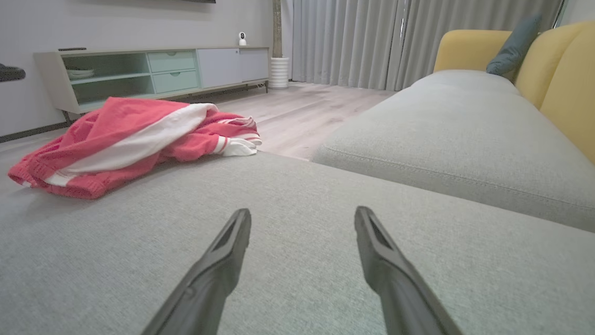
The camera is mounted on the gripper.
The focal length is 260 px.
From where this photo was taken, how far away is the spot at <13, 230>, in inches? 9.3 inches.
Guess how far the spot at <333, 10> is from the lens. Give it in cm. 363.2 centimetres.
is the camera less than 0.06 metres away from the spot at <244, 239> No.
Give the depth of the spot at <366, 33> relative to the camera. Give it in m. 3.506 metres.
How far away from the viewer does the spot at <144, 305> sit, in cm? 15.8 centimetres.
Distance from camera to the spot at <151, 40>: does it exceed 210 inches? No.
